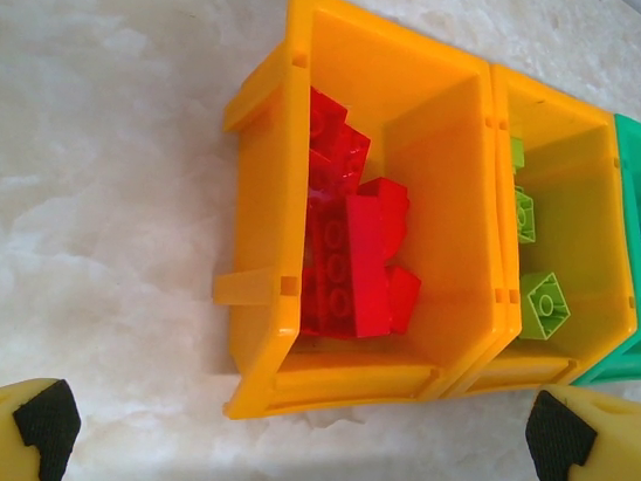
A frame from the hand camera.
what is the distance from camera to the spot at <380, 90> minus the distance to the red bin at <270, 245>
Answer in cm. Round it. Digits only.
7

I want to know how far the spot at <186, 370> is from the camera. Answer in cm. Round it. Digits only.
22

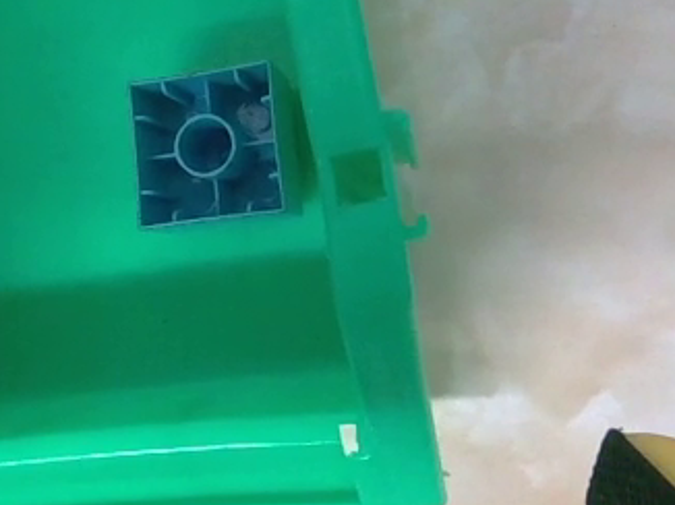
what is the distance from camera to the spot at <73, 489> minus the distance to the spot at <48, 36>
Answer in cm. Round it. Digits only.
-4

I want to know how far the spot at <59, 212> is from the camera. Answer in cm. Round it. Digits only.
19

